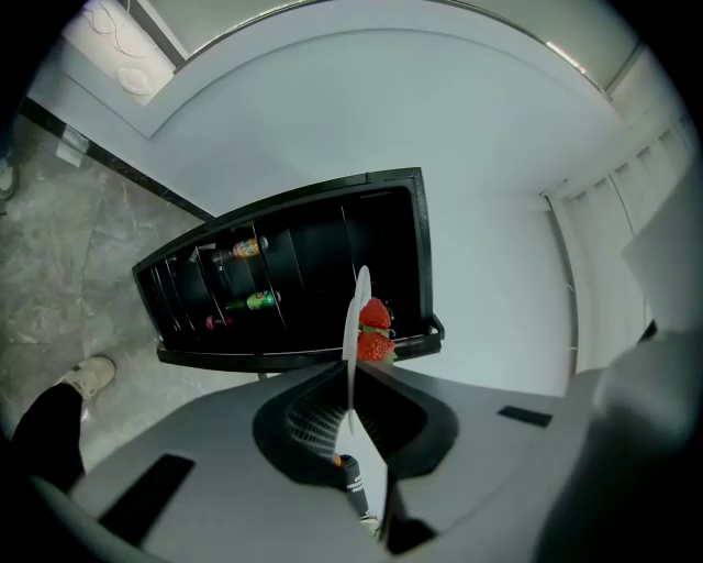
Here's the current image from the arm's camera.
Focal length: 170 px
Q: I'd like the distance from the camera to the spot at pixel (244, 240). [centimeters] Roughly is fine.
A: 48cm from the camera.
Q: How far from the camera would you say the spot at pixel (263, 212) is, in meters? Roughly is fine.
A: Looks like 0.30m.
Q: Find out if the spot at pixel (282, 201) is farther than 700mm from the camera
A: no
